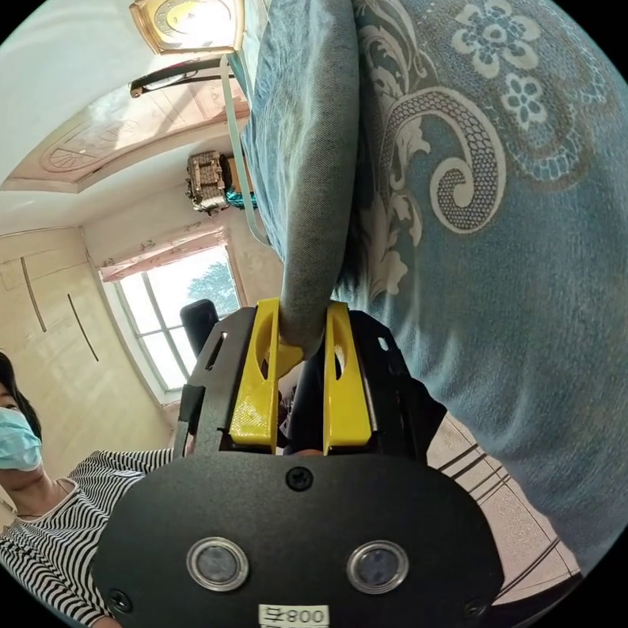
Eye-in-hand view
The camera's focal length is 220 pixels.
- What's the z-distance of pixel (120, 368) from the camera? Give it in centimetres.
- That's 306.8 centimetres.
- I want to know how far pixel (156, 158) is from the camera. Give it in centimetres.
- 162.3 centimetres, roughly.
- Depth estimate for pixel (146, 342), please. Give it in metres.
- Roughly 3.718 metres from the viewpoint.
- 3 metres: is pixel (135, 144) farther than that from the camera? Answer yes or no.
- No
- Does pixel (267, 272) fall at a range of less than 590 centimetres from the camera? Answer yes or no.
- Yes
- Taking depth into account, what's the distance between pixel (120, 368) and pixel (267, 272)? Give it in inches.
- About 130.6 inches apart.
